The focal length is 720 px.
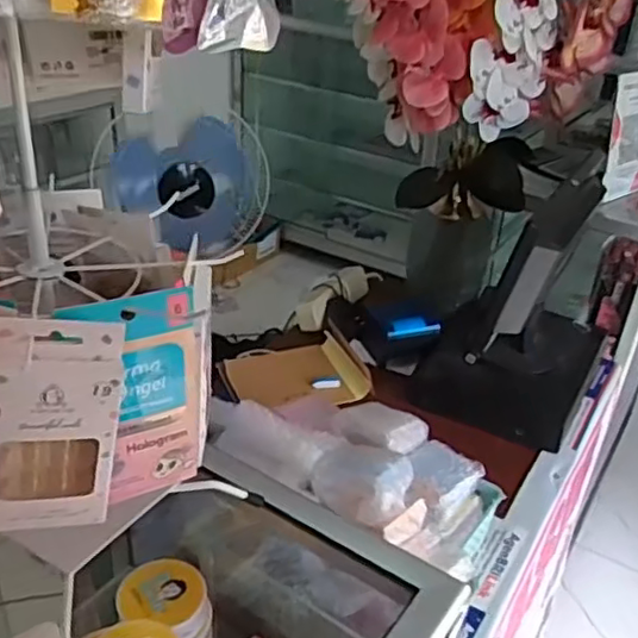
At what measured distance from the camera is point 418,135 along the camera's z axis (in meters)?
1.14

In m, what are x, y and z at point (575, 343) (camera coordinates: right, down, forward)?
(0.405, 0.039, 1.120)

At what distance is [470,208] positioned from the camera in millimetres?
1217

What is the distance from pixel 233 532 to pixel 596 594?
4.382 feet

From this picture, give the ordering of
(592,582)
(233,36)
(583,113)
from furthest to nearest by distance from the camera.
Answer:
1. (592,582)
2. (583,113)
3. (233,36)

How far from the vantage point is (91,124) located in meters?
2.10

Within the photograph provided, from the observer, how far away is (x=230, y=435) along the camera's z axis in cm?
75.9

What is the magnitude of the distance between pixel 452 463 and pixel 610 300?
2.017ft

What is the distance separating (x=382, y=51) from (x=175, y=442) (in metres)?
0.82

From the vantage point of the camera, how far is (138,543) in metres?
0.78

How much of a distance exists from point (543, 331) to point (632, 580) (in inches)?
40.16

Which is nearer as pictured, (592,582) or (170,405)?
(170,405)

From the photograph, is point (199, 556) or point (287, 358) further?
point (287, 358)

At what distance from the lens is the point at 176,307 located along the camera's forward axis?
1.404 feet

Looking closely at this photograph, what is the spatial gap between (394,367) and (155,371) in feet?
2.50

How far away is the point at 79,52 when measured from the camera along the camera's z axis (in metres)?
0.43

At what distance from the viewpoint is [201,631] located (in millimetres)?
691

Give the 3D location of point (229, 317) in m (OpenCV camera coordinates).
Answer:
(-0.336, -0.004, 2.761)

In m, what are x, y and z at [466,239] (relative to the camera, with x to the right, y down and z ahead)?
(0.256, -0.136, 1.251)

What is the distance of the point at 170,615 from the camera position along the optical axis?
68.7cm

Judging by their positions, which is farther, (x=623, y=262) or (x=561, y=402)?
(x=623, y=262)

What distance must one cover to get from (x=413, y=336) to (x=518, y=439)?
0.818ft

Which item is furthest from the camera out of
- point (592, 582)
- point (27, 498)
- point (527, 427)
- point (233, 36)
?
point (592, 582)
